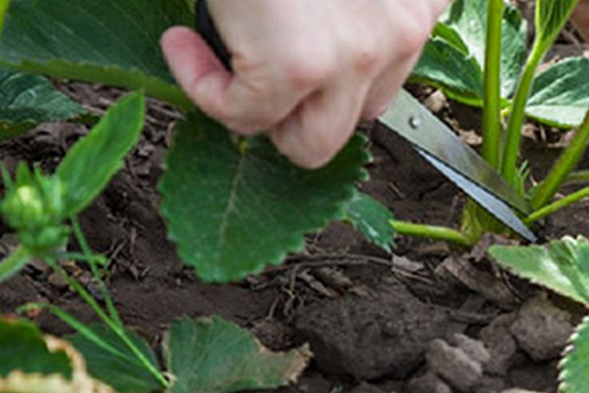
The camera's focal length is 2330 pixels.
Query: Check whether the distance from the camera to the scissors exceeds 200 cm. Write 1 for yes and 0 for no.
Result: 0
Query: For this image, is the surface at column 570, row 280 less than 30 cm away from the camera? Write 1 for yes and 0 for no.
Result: 0
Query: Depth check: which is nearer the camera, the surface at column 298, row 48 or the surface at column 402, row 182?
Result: the surface at column 298, row 48
